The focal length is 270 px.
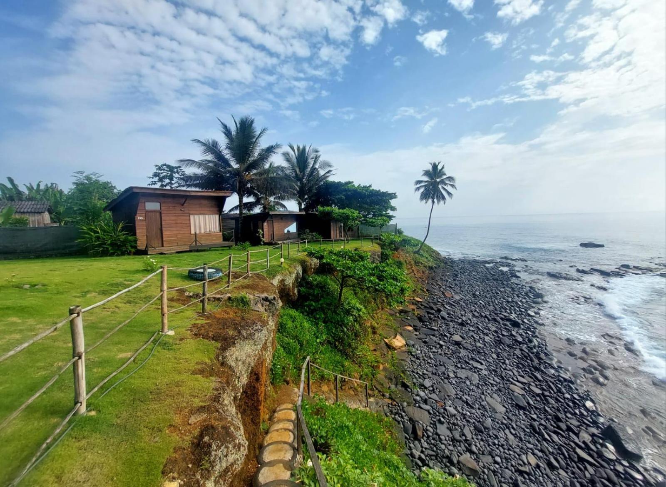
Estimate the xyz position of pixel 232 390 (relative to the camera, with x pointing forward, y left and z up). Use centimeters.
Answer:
(411, 151, -220)

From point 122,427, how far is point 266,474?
2027mm

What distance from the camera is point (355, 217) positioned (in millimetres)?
25672

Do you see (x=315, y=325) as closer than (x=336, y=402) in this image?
No

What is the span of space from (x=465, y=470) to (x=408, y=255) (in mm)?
21051

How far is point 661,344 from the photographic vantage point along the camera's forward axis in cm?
1409

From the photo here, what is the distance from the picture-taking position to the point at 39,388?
10.3ft

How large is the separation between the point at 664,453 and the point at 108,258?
2143 centimetres

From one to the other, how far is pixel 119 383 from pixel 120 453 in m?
1.13

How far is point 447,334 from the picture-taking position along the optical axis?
1365 centimetres

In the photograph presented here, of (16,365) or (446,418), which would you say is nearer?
(16,365)

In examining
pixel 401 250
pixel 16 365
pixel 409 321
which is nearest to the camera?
pixel 16 365

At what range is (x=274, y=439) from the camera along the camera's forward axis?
4.65m

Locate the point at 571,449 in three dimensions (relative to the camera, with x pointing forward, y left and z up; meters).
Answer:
(7.62, -6.66, -5.75)

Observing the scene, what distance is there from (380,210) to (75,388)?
1118 inches

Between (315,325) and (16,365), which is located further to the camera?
(315,325)

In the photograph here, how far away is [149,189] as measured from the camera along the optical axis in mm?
14172

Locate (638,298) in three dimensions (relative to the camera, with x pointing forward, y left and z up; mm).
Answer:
(21578, -24118, -4340)

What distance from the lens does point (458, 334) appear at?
13.8 meters

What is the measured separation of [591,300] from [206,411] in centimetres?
2751

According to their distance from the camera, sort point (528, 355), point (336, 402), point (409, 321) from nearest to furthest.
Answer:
point (336, 402), point (528, 355), point (409, 321)

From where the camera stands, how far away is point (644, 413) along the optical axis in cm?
918

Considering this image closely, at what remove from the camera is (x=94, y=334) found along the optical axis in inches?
181
